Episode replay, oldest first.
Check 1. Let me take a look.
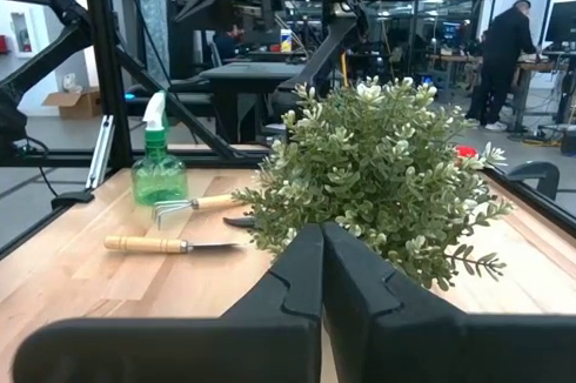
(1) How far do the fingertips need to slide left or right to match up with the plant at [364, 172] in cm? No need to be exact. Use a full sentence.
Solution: For the fingers to line up with the plant at [364, 172], the hand should shift 4 cm to the right.
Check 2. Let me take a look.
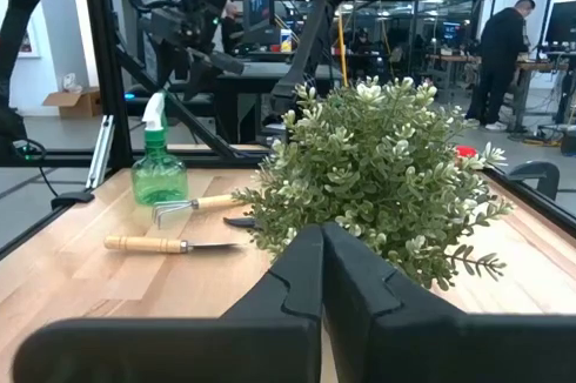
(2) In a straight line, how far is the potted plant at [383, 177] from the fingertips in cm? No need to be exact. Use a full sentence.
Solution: The gap between the jaw tips and the potted plant at [383, 177] is about 14 cm.
